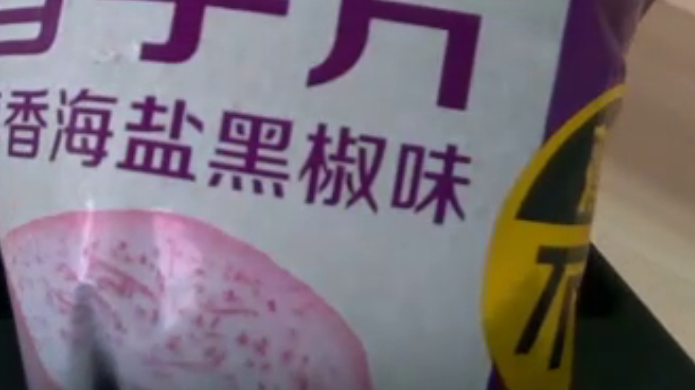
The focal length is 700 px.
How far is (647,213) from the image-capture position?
326mm

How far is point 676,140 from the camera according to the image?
0.358 meters

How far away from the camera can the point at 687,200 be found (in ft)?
1.107

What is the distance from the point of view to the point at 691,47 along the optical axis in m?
0.390

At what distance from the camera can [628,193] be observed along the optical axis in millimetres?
330

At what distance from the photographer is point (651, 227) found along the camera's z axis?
1.056 ft
